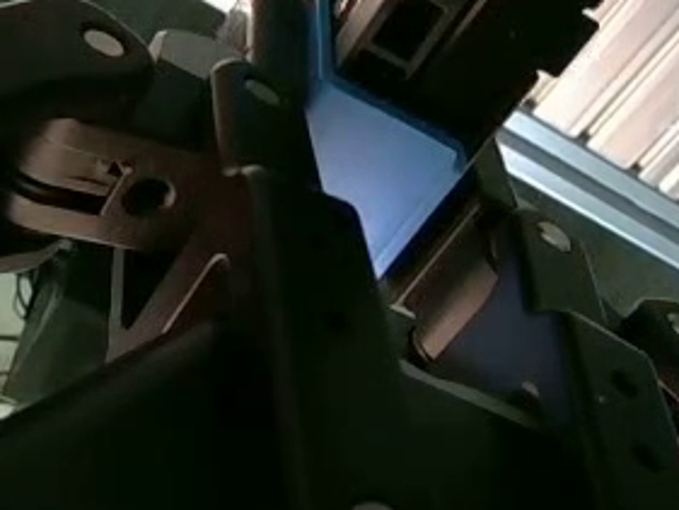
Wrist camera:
The camera sees point [641, 378] at a depth of 0.102 m.
Going straight from point [542, 315] to point [549, 383] covers 0.010 m.
Of point [431, 153] and point [218, 271], the more remote from the camera is point [431, 153].
Point [141, 30] is at a depth of 1.340 m.
Along the camera's viewing axis, point [484, 438] is 0.091 m out.
From where the picture was taken, point [542, 315] is about 0.109 m away.
